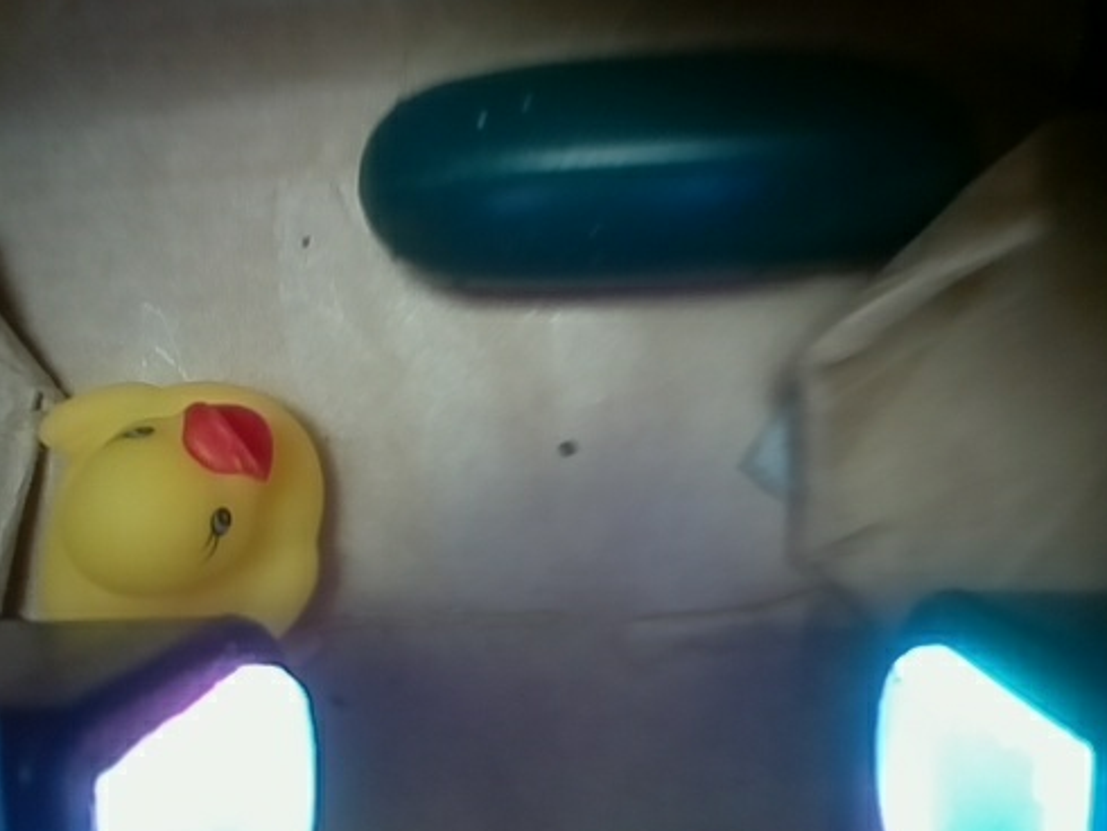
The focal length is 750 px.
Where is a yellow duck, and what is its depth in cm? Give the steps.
Pixel: (186, 509)
Opposite edges: (55, 495), (321, 514)
Span in pixels = √((321 - 55)² + (514 - 495)²) = 267 px
Physical span ≈ 2.8 cm
Depth = focal length · physical span / span in pixels = 750 · 2.8 / 267 = 7.9 cm
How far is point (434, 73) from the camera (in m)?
0.099
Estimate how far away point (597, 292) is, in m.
0.100
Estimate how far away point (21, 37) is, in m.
0.092
